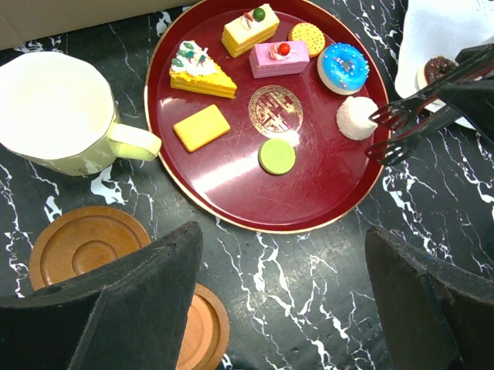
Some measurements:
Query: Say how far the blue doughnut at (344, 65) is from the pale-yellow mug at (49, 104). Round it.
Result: 32cm
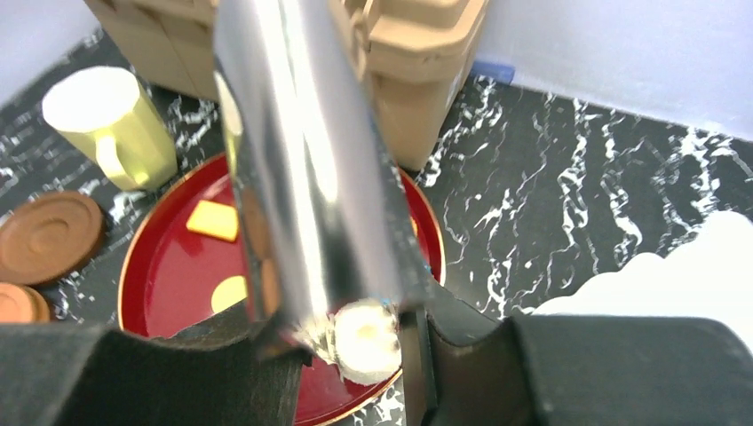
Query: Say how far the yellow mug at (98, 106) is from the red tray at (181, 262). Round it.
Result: 16cm
